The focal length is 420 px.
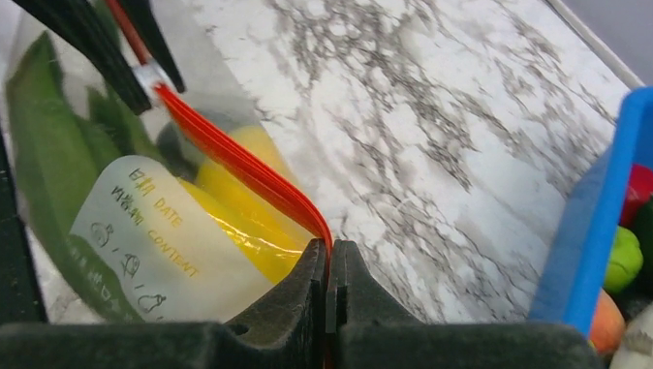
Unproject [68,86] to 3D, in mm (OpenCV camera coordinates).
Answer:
(-111, -42, 189)

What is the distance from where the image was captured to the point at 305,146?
1.394 ft

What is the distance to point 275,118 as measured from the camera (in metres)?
0.438

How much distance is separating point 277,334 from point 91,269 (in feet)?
0.464

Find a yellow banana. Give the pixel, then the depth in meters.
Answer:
(230, 188), 0.160 meters

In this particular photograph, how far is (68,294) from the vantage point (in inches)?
12.79

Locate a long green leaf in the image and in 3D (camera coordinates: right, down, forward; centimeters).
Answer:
[45,143], at (-12.1, -1.7, 18.8)

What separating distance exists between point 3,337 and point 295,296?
61mm

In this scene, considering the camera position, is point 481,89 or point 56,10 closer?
point 56,10

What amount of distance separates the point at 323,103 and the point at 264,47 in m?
0.100

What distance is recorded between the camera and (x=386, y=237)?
385mm

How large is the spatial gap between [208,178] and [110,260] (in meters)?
0.053

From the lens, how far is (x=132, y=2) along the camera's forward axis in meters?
0.136

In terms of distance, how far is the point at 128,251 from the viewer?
167 millimetres

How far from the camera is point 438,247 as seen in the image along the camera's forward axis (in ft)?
1.271

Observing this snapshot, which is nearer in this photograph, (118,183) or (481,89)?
(118,183)

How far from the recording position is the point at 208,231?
15.7cm

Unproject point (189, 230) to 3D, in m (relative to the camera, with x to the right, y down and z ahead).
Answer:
(-0.050, 0.017, 0.158)

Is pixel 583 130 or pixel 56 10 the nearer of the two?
pixel 56 10
